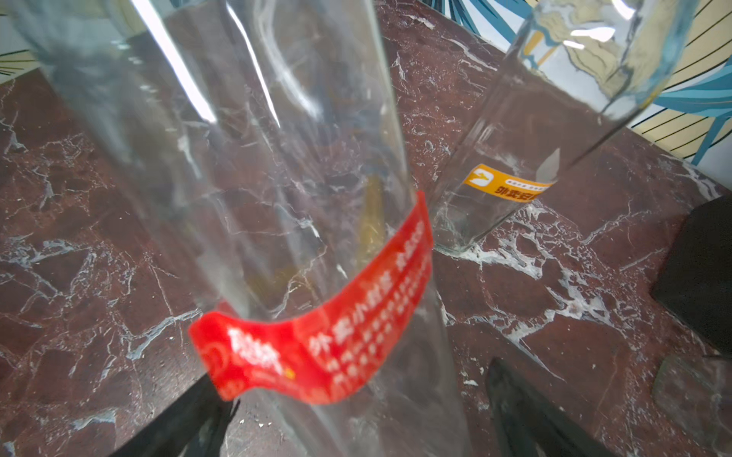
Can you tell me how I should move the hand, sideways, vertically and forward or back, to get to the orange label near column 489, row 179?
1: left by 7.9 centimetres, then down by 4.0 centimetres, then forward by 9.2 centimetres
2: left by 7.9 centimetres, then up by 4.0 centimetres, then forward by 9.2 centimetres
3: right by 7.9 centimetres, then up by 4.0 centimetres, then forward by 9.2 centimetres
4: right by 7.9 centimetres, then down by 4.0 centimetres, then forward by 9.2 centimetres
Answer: 3
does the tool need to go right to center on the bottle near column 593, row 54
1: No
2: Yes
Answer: 2
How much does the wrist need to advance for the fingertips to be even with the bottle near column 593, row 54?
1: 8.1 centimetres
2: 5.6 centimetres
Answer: 2
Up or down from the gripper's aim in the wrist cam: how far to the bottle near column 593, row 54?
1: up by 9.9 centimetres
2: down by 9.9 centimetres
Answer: 1
